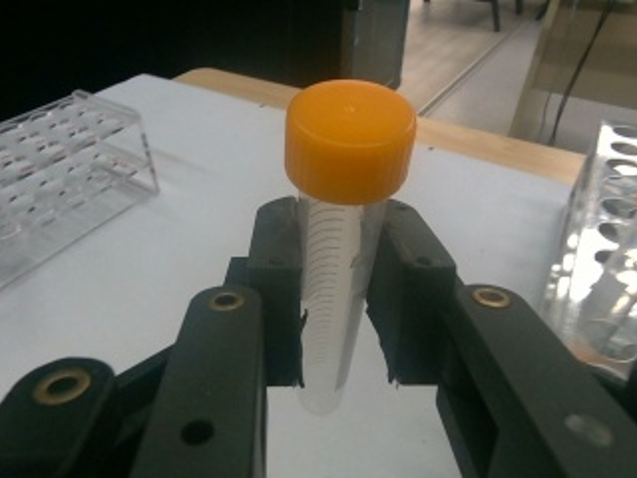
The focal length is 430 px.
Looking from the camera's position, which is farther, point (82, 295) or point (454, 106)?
point (454, 106)

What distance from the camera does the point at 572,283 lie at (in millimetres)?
189

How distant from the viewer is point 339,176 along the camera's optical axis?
57 mm

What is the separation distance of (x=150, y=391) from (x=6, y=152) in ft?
0.946

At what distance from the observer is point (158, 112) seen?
480 millimetres

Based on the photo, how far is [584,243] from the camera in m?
0.207

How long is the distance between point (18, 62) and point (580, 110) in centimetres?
167.9

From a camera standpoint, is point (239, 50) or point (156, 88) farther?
point (239, 50)

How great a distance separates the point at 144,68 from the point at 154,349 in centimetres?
106.2

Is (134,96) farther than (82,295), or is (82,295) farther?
(134,96)

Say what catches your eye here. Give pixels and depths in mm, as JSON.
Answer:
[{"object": "orange cap", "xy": [349, 140], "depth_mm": 55}]

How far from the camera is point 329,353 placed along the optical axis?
0.313 feet

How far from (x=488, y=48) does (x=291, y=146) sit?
3.099 metres

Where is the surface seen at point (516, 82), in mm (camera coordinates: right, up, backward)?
(1039, 821, -2304)

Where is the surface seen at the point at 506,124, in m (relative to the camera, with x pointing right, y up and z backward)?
(0.829, 0.506, -1.938)

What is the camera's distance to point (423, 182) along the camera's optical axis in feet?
1.222

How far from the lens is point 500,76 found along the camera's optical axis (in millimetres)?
2369

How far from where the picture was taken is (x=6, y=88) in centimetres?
79.1
